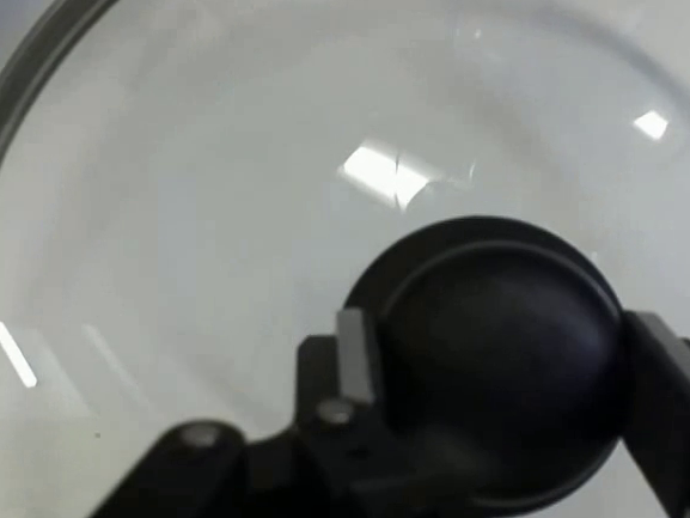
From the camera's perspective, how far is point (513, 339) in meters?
0.16

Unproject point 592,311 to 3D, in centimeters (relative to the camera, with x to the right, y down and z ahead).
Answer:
(4.5, 1.0, 16.0)

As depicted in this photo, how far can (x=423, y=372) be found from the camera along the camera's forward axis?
158 mm

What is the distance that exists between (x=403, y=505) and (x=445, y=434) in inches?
2.31

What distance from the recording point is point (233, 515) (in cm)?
11.0

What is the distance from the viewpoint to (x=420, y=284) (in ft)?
0.53

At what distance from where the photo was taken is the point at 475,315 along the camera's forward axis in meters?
0.16

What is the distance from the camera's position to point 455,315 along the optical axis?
0.16 m

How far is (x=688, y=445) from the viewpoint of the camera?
0.444 ft

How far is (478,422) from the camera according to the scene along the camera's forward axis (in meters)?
0.16

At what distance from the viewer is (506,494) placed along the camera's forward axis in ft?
0.51

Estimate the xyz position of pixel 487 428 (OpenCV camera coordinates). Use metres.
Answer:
(0.025, 0.030, 0.156)

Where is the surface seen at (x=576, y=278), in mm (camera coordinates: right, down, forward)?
(43, 4, 162)
